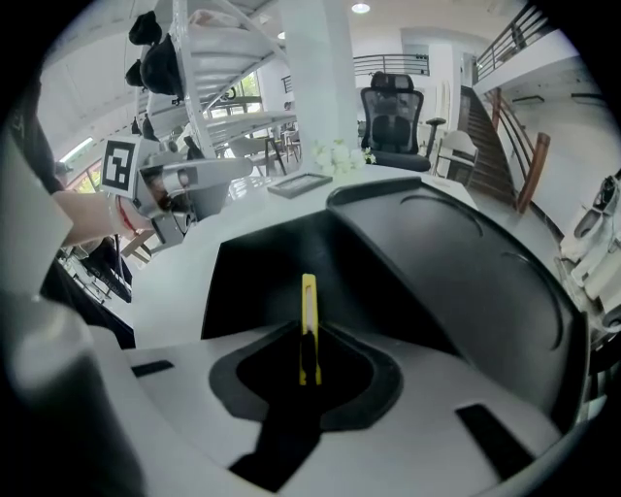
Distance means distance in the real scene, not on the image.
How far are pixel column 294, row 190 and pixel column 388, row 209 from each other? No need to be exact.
About 27 cm apart.
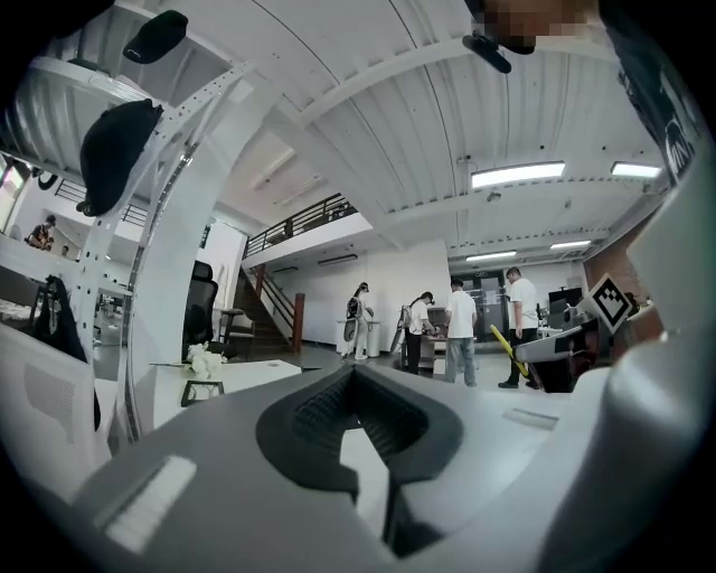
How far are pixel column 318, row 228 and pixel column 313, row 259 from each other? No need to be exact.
About 145 cm apart.
